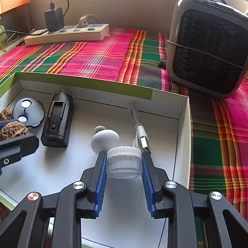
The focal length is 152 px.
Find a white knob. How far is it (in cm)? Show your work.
Position in the image: (105, 139)
Endpoints: (90, 141), (118, 134)
Apparent size = √((118 - 90)² + (141 - 134)²) = 29 px
True size ≈ 2.4 cm
Depth = focal length · true size / apparent size = 152 · 2.4 / 29 = 12.6 cm
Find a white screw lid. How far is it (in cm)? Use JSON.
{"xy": [124, 151], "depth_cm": 10.5}
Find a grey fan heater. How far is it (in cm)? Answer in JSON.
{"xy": [212, 49], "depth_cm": 14.7}
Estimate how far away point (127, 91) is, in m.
0.16
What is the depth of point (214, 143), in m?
0.15
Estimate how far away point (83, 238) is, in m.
0.09
